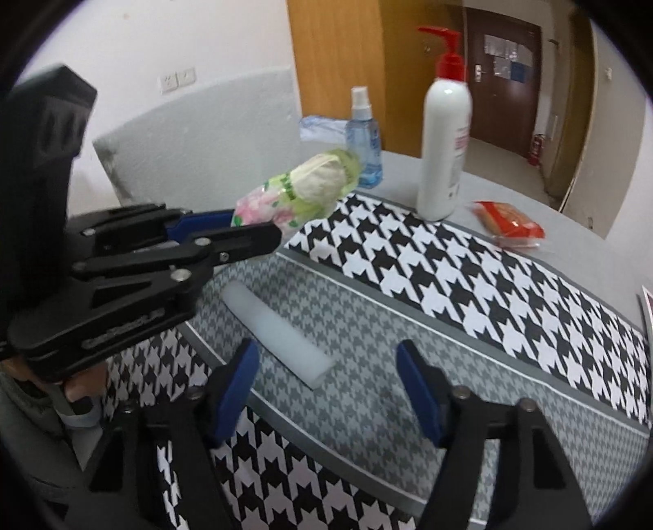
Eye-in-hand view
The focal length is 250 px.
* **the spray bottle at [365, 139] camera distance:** 10.1 in
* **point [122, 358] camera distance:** 6.4 in
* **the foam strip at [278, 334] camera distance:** 6.3 in
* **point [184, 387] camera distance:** 5.7 in
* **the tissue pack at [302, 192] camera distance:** 5.3 in
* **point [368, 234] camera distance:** 9.2 in
